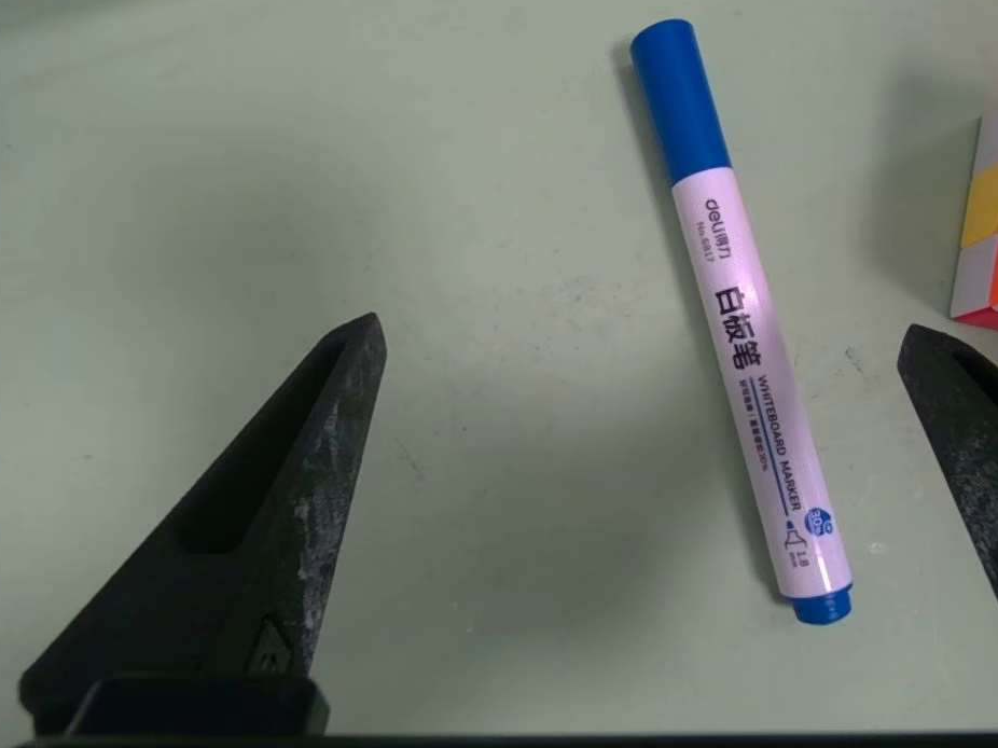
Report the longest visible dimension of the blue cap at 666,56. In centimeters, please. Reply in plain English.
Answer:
Roughly 3.8 centimetres at its longest.
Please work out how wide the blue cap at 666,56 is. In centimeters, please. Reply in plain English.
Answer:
About 1.5 centimetres across.
